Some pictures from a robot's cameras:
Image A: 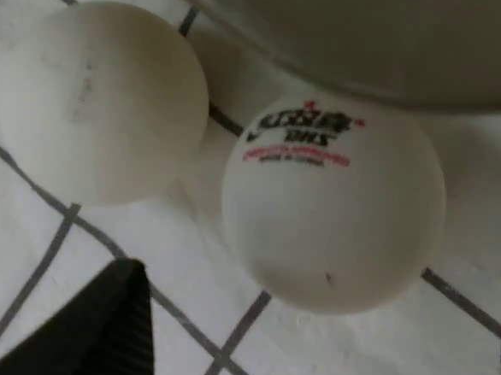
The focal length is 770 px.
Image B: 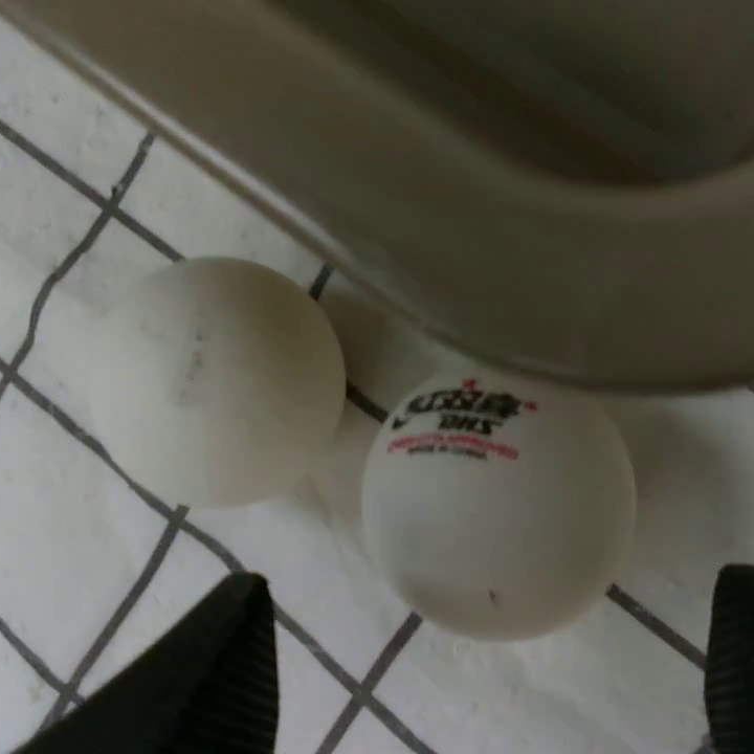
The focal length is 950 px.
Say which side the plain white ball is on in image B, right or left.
Left
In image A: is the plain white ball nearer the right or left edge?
Left
